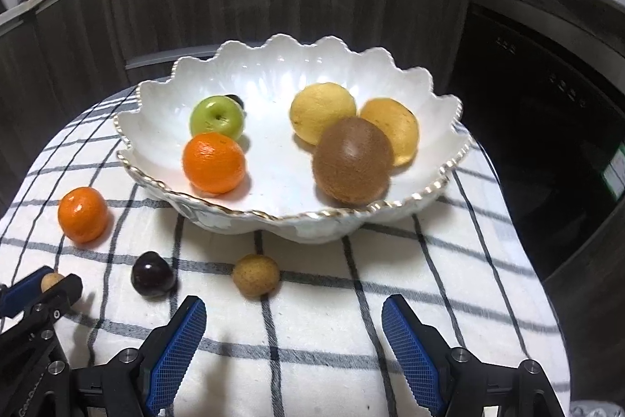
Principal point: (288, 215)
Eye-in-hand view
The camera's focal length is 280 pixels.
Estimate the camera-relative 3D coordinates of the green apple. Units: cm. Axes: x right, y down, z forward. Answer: (-6.1, -9.0, 20.7)
